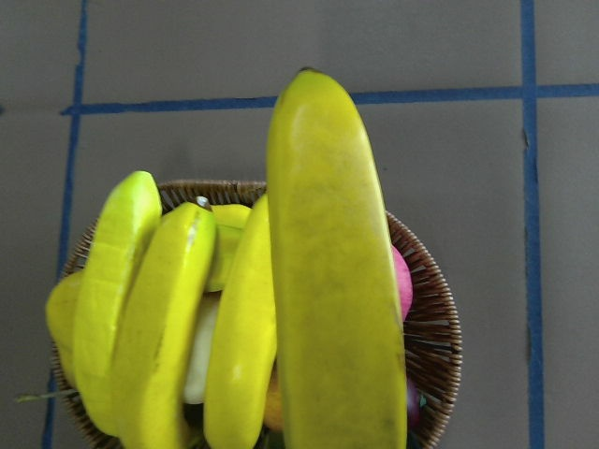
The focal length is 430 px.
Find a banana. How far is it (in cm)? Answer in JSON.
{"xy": [340, 359], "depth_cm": 10.3}
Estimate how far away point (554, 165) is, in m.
0.329
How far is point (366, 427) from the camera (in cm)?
10.2
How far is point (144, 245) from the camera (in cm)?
28.3
